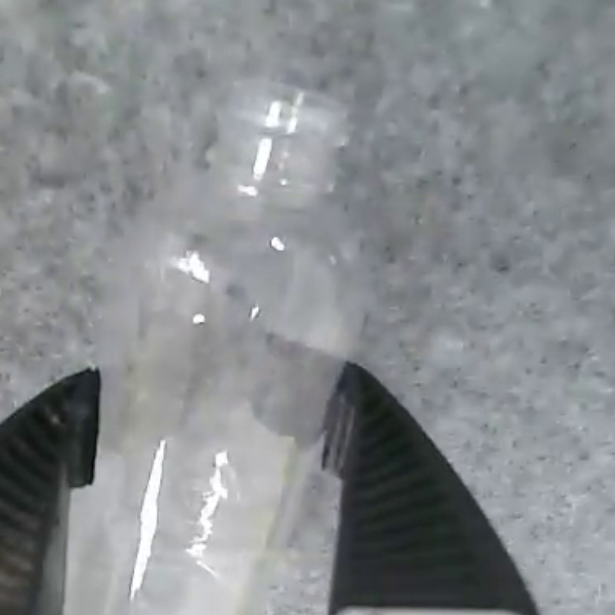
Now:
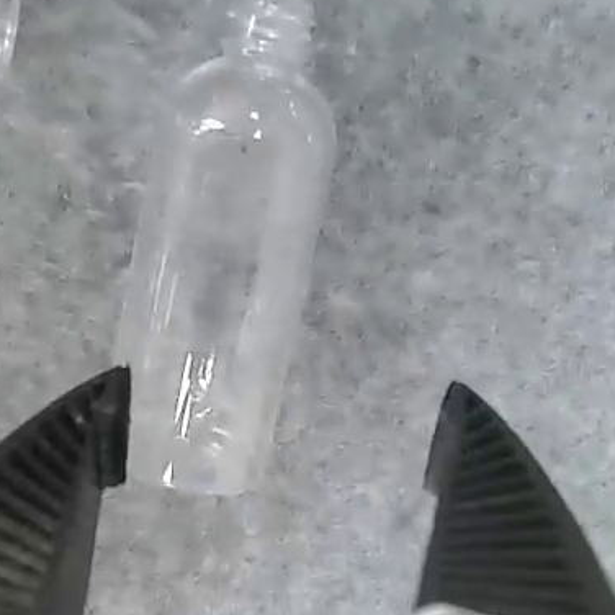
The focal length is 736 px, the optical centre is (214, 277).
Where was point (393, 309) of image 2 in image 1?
[386, 368]
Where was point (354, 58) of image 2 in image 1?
[481, 6]
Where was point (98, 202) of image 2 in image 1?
[32, 80]
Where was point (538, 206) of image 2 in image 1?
out of view
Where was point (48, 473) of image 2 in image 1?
on the gripper
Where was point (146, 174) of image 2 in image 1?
[112, 66]
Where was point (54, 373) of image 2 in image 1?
out of view
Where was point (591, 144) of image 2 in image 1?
out of view
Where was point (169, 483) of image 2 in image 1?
hidden
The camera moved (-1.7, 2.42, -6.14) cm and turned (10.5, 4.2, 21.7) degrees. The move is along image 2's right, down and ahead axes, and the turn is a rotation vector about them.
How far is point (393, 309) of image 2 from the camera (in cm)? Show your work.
In image 1: (386, 368)
Lens distortion: small
Without the rotation = (386, 368) rotated by (-10.5, -4.2, -21.7) degrees = (383, 441)
Shift in y = 441 - 309 = 132 px
Pixels from centre = 441 - 277 = 164 px
Depth = (focal length * move down - pixels from centre * move ahead) / shift = (736 * 2.42 - 164 * (-6.14)) / 132 = (1781.12 - (-1006.96)) / 132 = 2788.08 / 132 = 21.1 cm
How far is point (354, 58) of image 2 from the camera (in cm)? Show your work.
In image 1: (481, 6)
Lens distortion: small
Without the rotation = (481, 6) rotated by (-10.5, -4.2, -21.7) degrees = (324, 89)
Shift in y = 89 - 58 = 31 px
Pixels from centre = 89 - 277 = -188 px
Depth = (focal length * move down - pixels from centre * move ahead) / shift = (736 * 2.42 - (-188) * (-6.14)) / 31 = (1781.12 - 1154.32) / 31 = 626.8 / 31 = 20.2 cm
